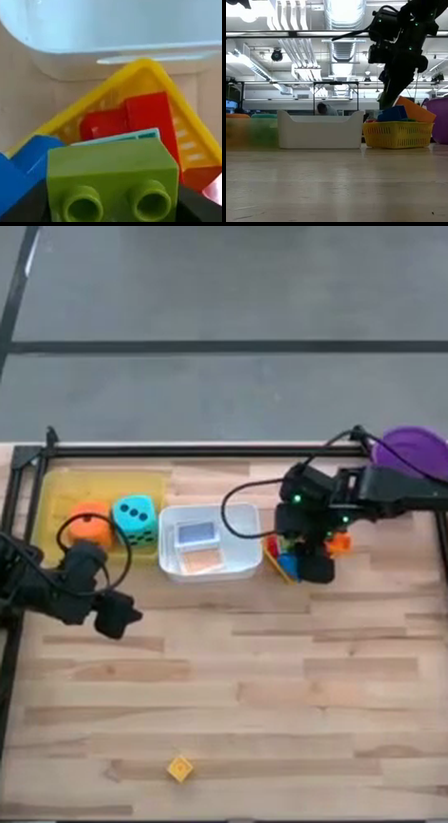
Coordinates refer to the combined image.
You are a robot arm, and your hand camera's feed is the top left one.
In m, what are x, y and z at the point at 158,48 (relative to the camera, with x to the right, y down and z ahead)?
(0.017, -0.023, 0.134)

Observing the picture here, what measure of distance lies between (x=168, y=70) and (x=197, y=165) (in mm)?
65

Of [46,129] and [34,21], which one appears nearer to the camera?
[46,129]

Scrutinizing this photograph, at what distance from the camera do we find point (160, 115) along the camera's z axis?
14.1 cm

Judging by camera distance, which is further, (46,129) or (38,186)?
(46,129)

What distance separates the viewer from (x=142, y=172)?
3.18 inches

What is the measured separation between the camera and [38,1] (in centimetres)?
21.0

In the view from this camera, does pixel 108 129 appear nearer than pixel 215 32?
Yes

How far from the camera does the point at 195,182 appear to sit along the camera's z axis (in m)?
0.15

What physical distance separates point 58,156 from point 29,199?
1.3cm

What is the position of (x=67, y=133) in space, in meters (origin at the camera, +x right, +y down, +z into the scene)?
(-0.020, 0.010, 0.155)

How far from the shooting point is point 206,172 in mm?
153

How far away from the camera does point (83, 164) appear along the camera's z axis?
8.4 cm

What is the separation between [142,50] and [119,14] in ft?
0.28

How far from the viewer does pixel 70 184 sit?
81 millimetres

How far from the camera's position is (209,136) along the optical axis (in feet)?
0.52

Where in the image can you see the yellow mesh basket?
[218, 158]

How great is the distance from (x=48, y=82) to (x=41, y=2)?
4.8 cm
